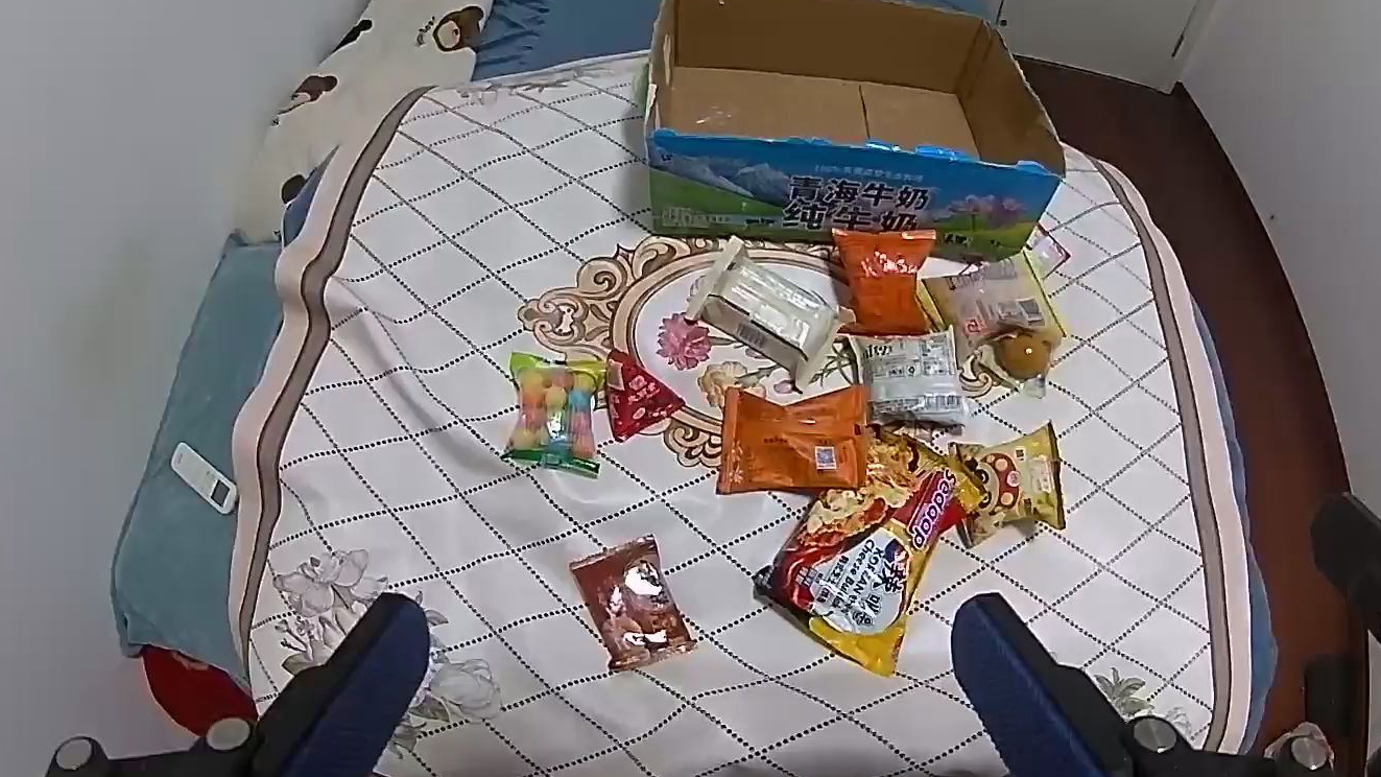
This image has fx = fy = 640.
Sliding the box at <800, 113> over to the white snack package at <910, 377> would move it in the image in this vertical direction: down.
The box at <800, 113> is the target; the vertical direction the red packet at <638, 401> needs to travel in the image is up.
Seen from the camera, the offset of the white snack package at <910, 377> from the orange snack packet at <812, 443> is 8 centimeters right, 5 centimeters up and 2 centimeters forward.
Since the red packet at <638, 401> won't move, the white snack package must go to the left in the image to meet it.
